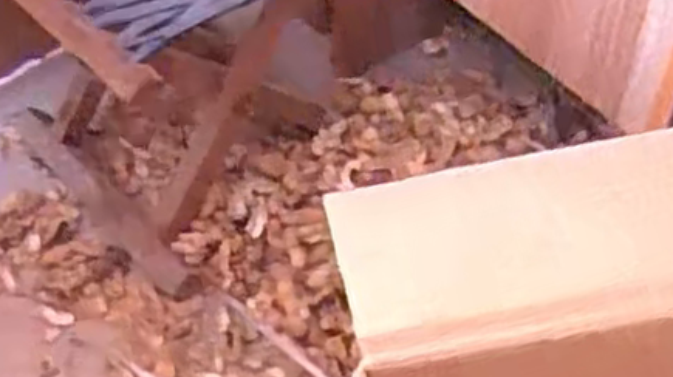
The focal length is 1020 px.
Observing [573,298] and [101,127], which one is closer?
[573,298]

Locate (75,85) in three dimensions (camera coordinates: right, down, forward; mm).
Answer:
(-252, -99, 965)

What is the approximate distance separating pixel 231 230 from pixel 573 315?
0.513 m

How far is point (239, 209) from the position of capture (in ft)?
2.804

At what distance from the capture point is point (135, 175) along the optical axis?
3.050 feet

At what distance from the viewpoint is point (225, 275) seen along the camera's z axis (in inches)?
32.98

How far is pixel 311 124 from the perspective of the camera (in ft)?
3.055

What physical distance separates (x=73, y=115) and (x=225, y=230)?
0.705ft

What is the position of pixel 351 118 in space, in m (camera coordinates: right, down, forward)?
(0.014, -0.064, 0.939)

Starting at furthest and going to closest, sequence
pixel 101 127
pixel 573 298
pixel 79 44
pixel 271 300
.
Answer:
1. pixel 101 127
2. pixel 271 300
3. pixel 79 44
4. pixel 573 298

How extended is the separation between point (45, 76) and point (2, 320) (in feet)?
0.944

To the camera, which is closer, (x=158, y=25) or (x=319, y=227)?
(x=158, y=25)

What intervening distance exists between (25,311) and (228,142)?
228 mm

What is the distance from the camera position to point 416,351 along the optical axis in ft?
1.178

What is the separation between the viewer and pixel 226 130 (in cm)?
90.7

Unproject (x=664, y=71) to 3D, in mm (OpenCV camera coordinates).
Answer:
(223, -80, 720)

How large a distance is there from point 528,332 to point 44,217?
0.646 m

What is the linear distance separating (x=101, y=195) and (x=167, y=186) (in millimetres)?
67

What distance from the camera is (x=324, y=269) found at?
818mm

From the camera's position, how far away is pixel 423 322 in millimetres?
361

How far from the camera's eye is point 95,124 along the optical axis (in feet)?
3.092

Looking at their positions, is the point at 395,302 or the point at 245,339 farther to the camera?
the point at 245,339

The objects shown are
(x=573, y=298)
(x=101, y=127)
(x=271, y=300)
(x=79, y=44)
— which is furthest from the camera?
(x=101, y=127)
